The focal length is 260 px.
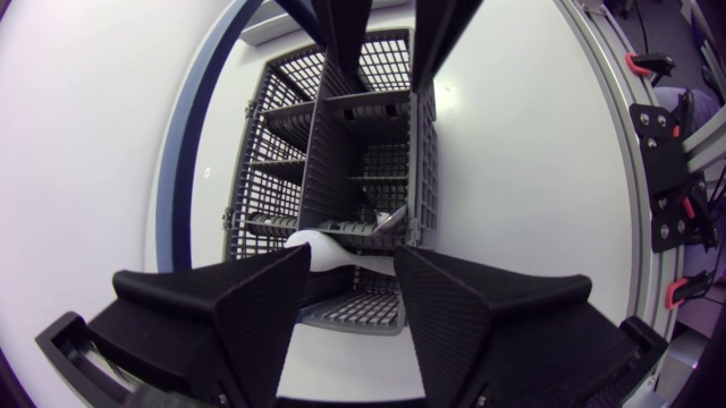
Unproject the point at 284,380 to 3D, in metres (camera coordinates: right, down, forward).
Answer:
(-0.091, 0.260, 0.261)

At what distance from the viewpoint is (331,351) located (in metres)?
0.250

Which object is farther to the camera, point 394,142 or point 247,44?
point 247,44

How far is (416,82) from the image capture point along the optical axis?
0.314 ft

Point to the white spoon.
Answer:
(315,246)

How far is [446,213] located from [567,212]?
13.4cm

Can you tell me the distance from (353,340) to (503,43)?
1.330ft

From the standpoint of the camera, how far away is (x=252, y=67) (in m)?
0.432

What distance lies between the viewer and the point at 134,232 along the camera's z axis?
453 millimetres

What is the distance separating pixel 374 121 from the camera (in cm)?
20.7

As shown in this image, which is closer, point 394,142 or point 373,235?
point 373,235

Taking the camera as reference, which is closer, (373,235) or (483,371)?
(483,371)

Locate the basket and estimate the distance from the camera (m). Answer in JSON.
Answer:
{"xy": [339, 159], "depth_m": 0.217}

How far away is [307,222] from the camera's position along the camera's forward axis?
175mm

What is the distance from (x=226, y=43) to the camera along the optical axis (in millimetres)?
95

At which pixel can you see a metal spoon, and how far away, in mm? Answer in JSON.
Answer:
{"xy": [389, 219], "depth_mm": 145}

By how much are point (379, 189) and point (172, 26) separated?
797 millimetres

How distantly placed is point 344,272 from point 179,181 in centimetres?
17.9

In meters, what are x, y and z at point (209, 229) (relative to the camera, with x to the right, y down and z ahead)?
(-0.234, 0.073, 0.371)

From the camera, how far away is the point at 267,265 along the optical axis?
6.5cm
